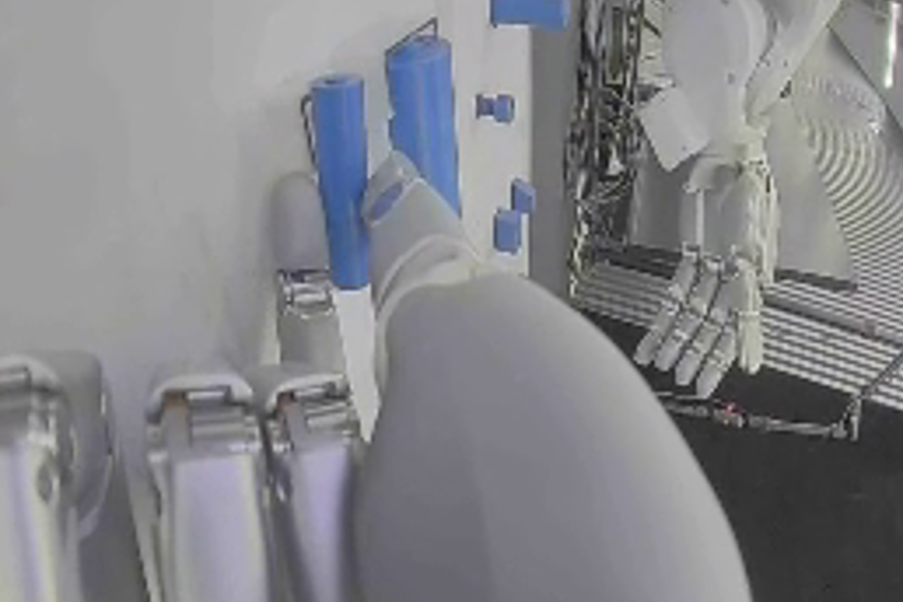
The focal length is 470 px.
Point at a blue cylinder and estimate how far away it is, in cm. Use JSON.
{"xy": [421, 68], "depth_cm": 15.5}
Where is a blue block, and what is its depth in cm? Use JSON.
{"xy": [551, 12], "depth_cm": 22.3}
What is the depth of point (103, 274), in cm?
9.3
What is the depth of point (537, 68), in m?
0.393
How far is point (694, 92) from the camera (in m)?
0.300
